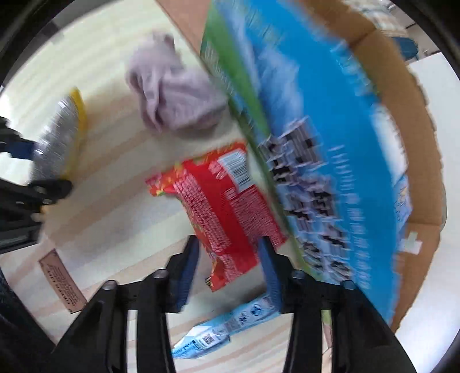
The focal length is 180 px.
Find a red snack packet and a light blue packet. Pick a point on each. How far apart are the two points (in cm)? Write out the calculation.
Red snack packet: pixel (227, 209), depth ≈ 11.3 cm
Light blue packet: pixel (224, 327), depth ≈ 12.1 cm
Offset across the image ≈ 10.4 cm
Depth offset = 12.1 − 11.3 = 0.8 cm
Straight-line distance = √(offset across the image² + depth offset²) = √(10.4² + 0.8²) = 10.4 cm
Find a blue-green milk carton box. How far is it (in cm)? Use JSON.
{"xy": [316, 143], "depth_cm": 7.0}
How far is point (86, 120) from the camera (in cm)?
9.4
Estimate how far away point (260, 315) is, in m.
0.12
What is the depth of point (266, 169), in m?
0.13
